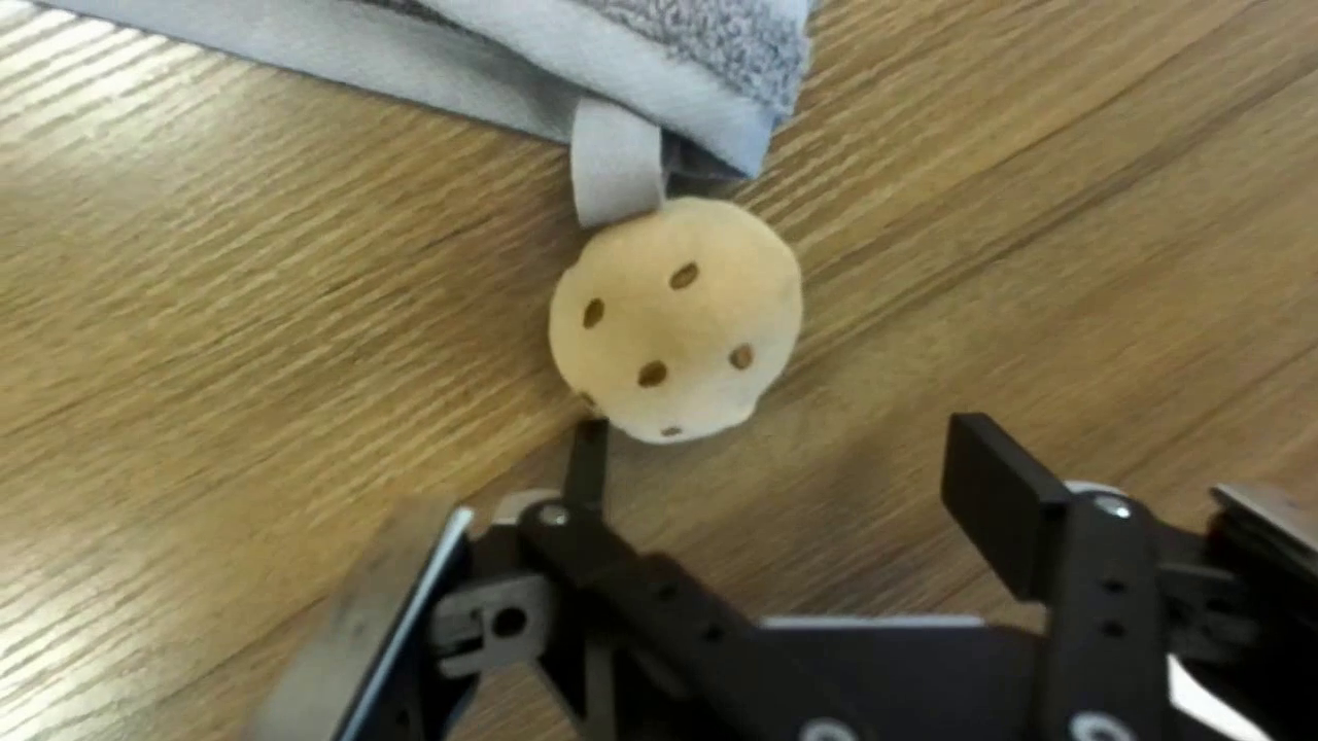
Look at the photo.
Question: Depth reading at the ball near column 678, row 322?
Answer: 144 millimetres

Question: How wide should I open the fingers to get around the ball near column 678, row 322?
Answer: 48 millimetres

